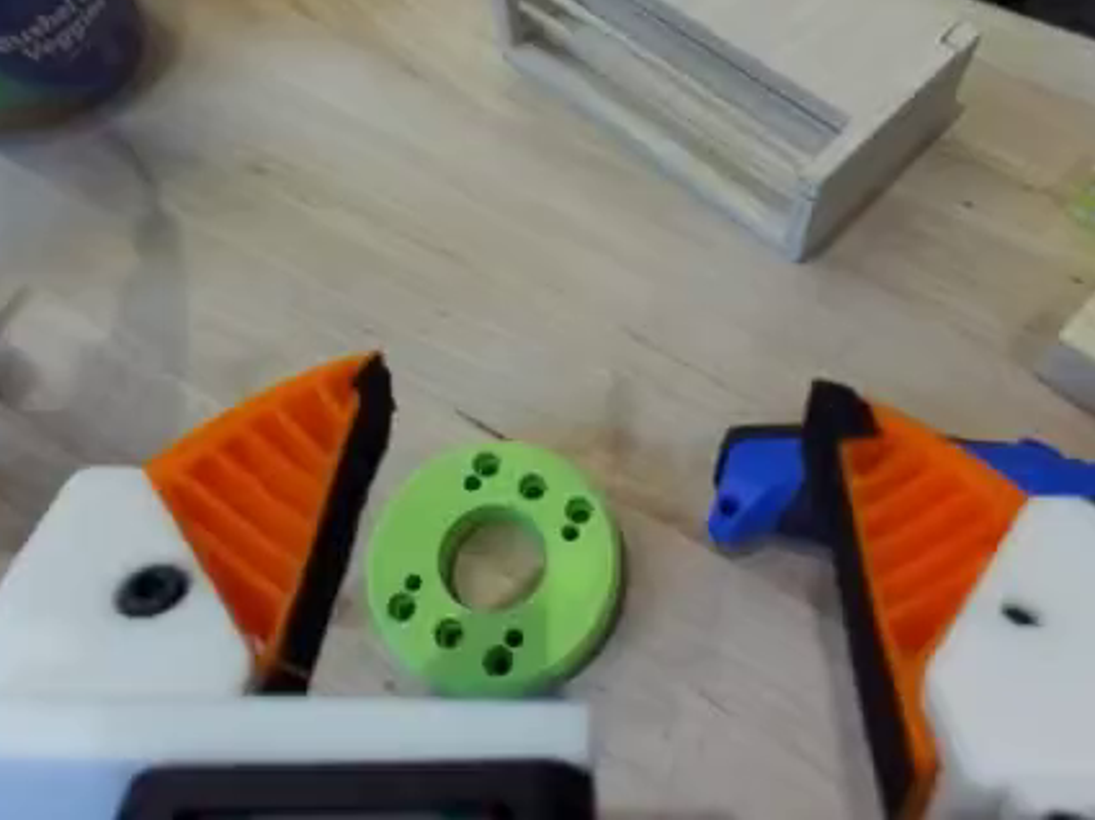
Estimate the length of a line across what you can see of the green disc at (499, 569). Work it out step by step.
Physical size ≈ 8.7 cm
Endpoints: (367, 569), (619, 569)
Apparent size = 619 − 367 = 252 px
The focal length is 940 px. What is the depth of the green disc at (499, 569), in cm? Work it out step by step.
Distance from the camera = focal length × physical size / apparent size = 940 × 8.7 / 252 = 32.5 cm
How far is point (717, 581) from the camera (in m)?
0.338
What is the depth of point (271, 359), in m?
0.389
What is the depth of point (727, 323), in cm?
38.8
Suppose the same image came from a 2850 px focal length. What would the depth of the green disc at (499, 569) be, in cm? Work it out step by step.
Distance from the camera = focal length × physical size / apparent size = 2850 × 8.7 / 252 = 98.4 cm
